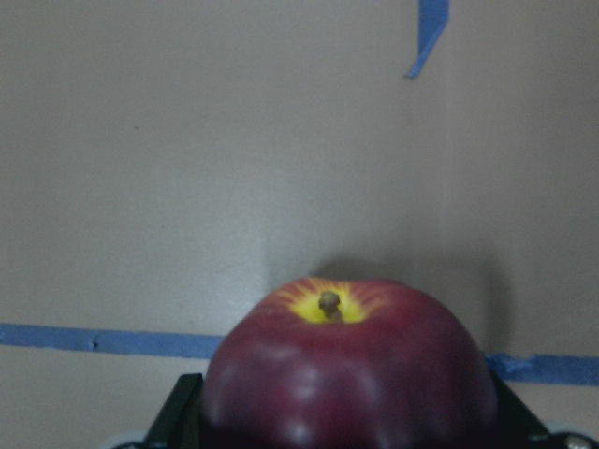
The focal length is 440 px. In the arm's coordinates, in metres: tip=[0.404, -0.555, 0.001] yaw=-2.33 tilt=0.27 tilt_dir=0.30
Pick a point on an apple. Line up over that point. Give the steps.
Apple: pixel (346, 365)
Going straight down, the gripper lands at: (334, 378)
Error right in the picture ≈ 0.013 m
Error up in the picture ≈ 0.022 m
Picture right, in the arm's axes = (cos(yaw), sin(yaw)) = (cos(-2.33), sin(-2.33)) = (-0.688, -0.725)
Picture up, in the arm's axes = (-sin(yaw), cos(yaw)) = (0.725, -0.688)
Move = error right × picture right + error up × picture up = 0.013 × (-0.688, -0.725) + 0.022 × (0.725, -0.688) = (0.007, -0.025) m
Goal = tip + move = (0.404, -0.555) + (0.007, -0.025) = (0.411, -0.580) m
Length of the move = √(0.007² + (-0.025)²) = 0.026 m
Lined up before moving (within 0.02 m)? 0.026 ≥ 0.02, so no
